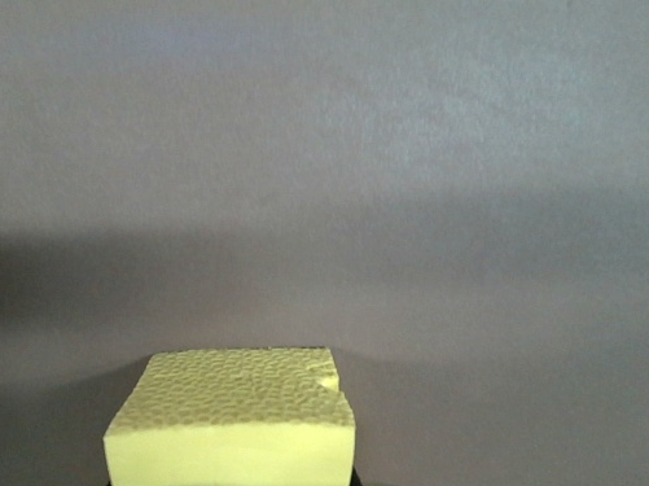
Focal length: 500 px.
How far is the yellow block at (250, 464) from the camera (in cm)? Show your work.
Actual span ≈ 5.6 cm
Endpoints: (108, 464), (351, 464)
Span in pixels = 351 - 108 = 243 px
Depth = focal length · actual span / span in pixels = 500 · 5.6 / 243 = 11.5 cm
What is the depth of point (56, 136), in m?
0.16
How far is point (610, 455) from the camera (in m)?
0.18
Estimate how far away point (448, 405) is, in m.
0.18
